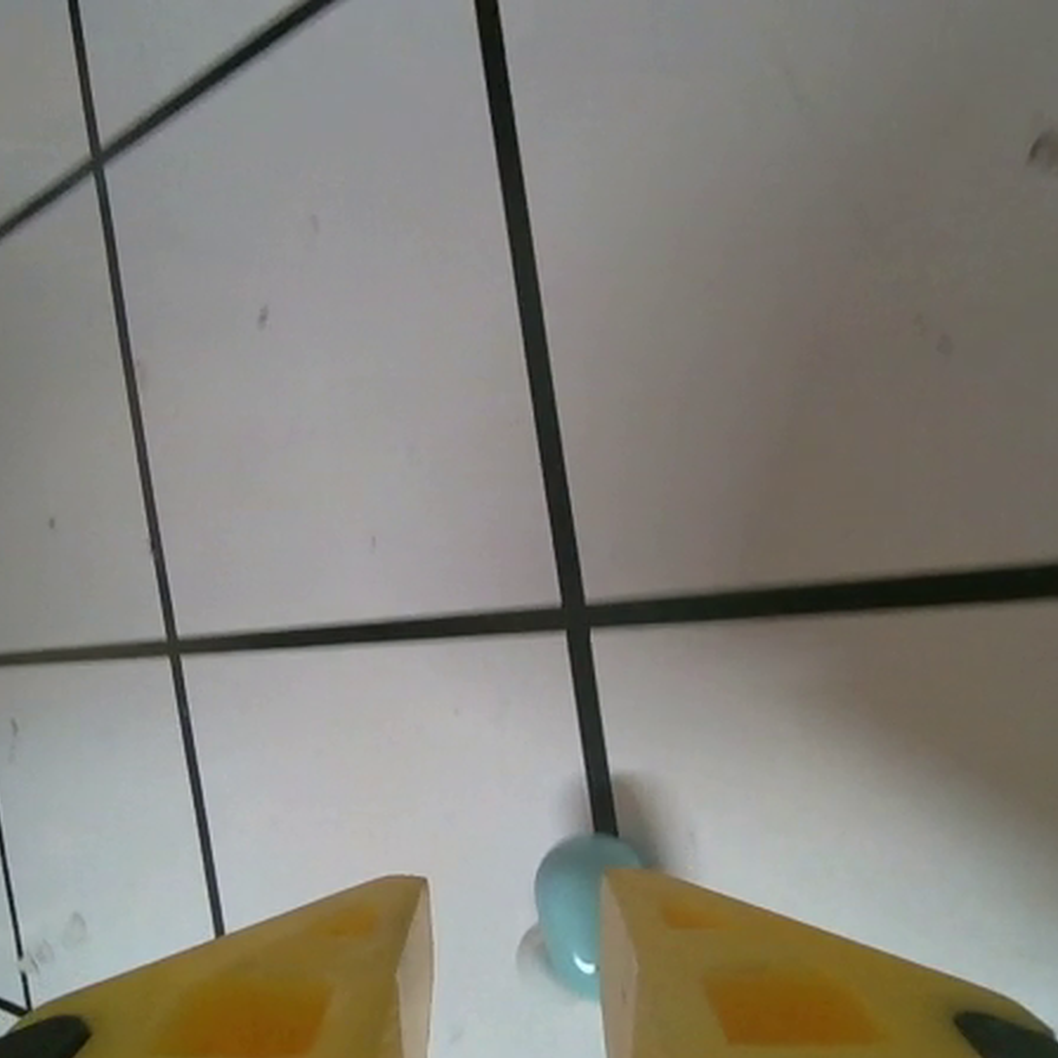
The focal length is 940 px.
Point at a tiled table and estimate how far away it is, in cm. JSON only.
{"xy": [874, 355], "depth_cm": 10.1}
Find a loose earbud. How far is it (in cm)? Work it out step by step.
Position in the image: (579, 908)
Edges: (552, 976), (603, 833)
Apparent size = √((603 - 552)² + (976 - 833)²) = 152 px
Actual size ≈ 2.1 cm
Distance = focal length · actual size / apparent size = 940 · 2.1 / 152 = 13.0 cm
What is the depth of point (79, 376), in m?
0.20
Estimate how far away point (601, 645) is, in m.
0.13
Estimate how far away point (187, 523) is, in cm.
18.3
